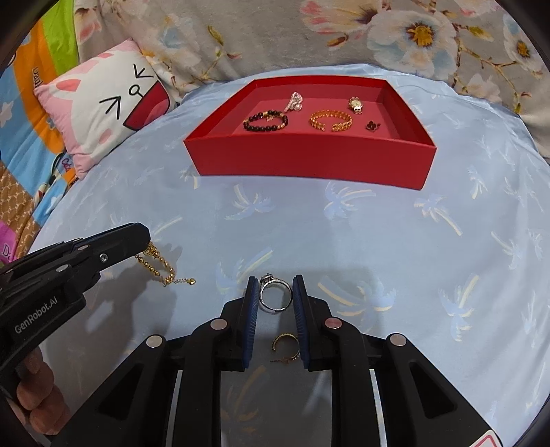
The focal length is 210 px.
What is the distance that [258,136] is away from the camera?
170 mm

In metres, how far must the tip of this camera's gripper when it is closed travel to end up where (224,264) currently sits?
0.047

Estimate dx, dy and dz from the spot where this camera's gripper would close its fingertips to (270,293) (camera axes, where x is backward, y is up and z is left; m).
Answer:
(-0.005, -0.004, 0.005)

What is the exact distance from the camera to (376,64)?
13.29 inches

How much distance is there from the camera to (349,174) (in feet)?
0.592

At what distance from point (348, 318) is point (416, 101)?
1.269 feet

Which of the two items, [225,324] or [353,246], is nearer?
[225,324]

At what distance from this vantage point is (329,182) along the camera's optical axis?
19.0 centimetres

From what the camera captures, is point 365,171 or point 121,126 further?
point 121,126

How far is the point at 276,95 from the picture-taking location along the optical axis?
0.339 metres

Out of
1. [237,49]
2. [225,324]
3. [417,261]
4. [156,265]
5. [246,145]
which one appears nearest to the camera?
[225,324]

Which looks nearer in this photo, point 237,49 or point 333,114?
point 333,114

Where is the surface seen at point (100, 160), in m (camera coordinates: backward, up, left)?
(-0.378, 0.178, 0.443)

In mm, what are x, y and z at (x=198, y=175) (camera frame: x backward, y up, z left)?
(-231, 65, 91)

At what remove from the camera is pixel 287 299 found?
0.130 m

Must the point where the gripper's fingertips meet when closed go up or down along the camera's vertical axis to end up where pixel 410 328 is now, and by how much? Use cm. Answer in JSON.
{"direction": "down", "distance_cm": 2.4}

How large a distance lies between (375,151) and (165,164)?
26.9cm

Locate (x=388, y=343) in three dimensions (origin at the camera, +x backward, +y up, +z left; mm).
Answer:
(-62, -41, -41)

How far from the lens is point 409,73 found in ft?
1.049

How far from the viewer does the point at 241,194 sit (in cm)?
19.8

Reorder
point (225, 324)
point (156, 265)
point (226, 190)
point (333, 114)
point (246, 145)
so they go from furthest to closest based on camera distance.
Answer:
1. point (333, 114)
2. point (226, 190)
3. point (246, 145)
4. point (156, 265)
5. point (225, 324)

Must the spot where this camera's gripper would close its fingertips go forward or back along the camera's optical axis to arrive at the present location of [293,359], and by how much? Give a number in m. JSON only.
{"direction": "back", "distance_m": 0.023}

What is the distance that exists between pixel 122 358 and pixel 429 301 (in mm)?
227

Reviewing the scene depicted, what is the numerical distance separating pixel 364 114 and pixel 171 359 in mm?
354

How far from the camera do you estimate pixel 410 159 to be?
0.147 m

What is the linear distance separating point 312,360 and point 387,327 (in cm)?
7.1

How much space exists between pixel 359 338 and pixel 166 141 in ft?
1.323
